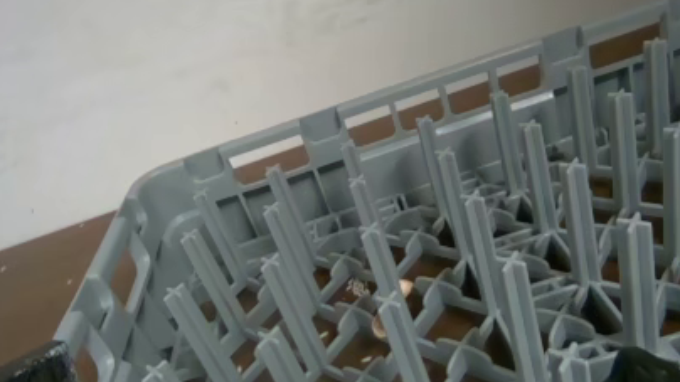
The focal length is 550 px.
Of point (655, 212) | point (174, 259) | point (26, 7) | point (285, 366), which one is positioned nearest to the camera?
point (285, 366)

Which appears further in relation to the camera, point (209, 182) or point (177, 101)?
point (177, 101)

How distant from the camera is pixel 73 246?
0.597m

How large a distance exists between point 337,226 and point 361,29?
0.817ft

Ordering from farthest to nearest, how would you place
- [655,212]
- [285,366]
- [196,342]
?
[655,212]
[196,342]
[285,366]

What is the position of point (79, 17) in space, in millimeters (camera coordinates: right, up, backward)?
(-265, 177, -545)

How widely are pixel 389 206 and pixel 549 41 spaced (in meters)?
0.176

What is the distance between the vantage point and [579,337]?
0.281 meters

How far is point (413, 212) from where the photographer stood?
0.420 m

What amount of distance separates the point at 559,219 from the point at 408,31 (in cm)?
30.7

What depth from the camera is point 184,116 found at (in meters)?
0.606

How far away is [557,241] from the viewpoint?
0.343m

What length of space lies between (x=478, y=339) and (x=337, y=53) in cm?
38.4

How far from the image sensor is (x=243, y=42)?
0.577m

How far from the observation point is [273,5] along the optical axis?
0.563 meters

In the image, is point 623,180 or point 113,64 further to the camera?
point 113,64

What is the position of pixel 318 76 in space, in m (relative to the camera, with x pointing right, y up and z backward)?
(-0.023, 0.127, -0.603)

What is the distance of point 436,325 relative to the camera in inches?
12.91

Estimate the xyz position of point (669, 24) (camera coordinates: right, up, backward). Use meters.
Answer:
(0.251, 0.127, -0.411)

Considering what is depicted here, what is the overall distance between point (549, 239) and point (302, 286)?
161mm

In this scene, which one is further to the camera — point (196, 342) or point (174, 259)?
point (174, 259)

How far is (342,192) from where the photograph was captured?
444mm

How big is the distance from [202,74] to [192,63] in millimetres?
16
